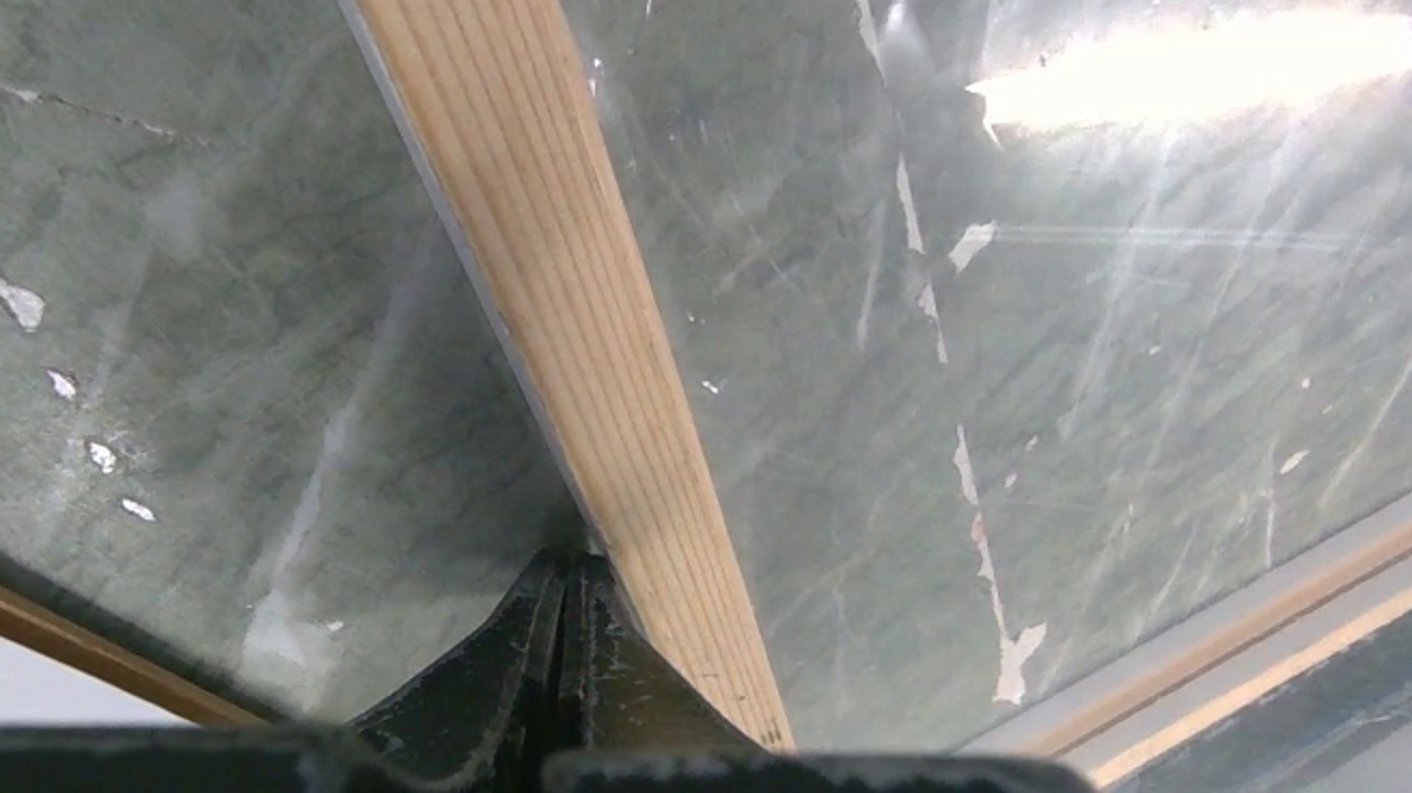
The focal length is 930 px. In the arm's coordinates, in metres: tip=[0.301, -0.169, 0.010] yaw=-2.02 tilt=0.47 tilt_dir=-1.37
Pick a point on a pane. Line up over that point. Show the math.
Pane: pixel (95, 332)
Where the gripper would land: (567, 559)
Gap right in the image ~ -0.055 m
Gap up in the image ~ 0.052 m
Image right, in the arm's axes = (cos(yaw), sin(yaw)) = (cos(-2.02), sin(-2.02)) = (-0.434, -0.901)
Image up, in the arm's axes = (-sin(yaw), cos(yaw)) = (0.901, -0.434)
Move = gap right * image right + gap up * image up = -0.055 * (-0.434, -0.901) + 0.052 * (0.901, -0.434) = (0.071, 0.027) m
New position = tip + move = (0.301, -0.169) + (0.071, 0.027) = (0.372, -0.142) m
Distance to move = sqrt(0.071**2 + 0.027**2) = 0.076 m
Lined up already (within 0.02 m)? 0.076 >= 0.02, so no
